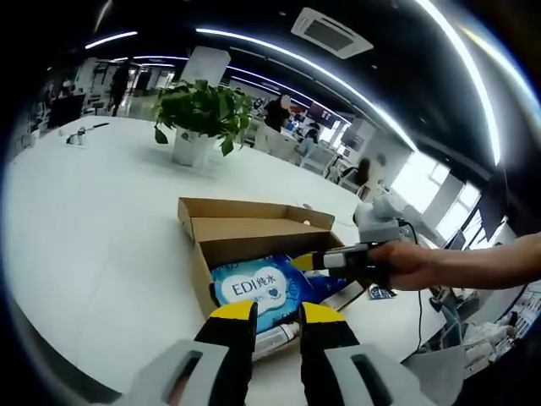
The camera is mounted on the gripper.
Is it the case that the surface at <294, 242> lies farther from the camera than the potted plant at <199, 114>? True or false?
False.
Please report the distance between the lens and the surface at <224, 184>. In millimetres, please.
538 mm.
Based on this photo, what's the distance between the potted plant at <199, 114> and the surface at <351, 114>? In millimetres, please.
6091 mm.
Any idea how far the surface at <292, 225> is from the surface at <224, 184>? In millimetres, please.
274 mm.
Distance of the surface at <287, 367> from the lens? In millimetres, please.
193 mm.
How far into the scene is the surface at <351, 114>, counting from the camera? In millimetres, please.
4833 mm.
What's the z-distance of the surface at <148, 238> from the camera? In millimetres, please.
260 mm.
Which is farther out, the surface at <292, 225> or the surface at <144, 329>?
The surface at <292, 225>.
